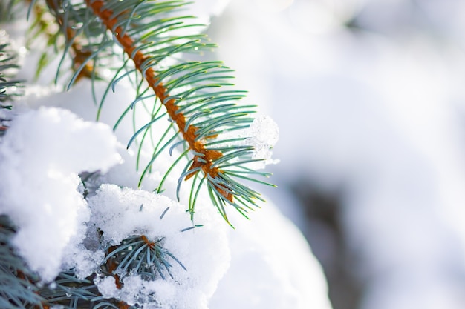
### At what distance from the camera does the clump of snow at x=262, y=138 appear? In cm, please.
20.8 cm

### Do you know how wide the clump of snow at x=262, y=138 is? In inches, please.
0.5 in

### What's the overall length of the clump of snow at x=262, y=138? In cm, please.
1.9 cm

